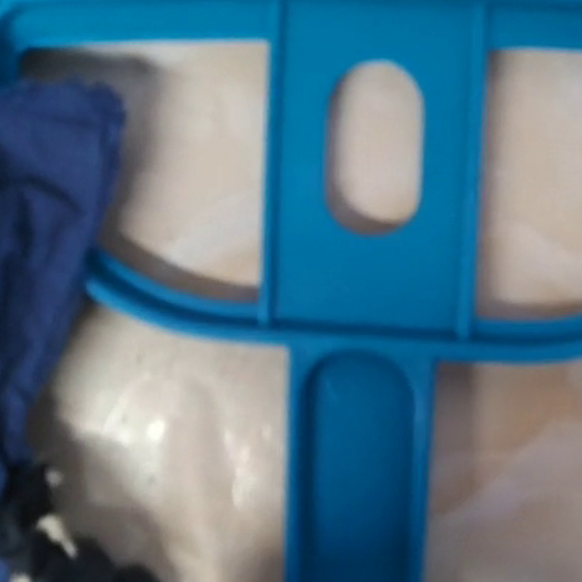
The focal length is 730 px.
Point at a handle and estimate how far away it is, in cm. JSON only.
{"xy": [361, 407], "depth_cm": 9.0}
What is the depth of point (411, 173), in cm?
9.1
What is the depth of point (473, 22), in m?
0.08
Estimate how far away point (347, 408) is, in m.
0.09
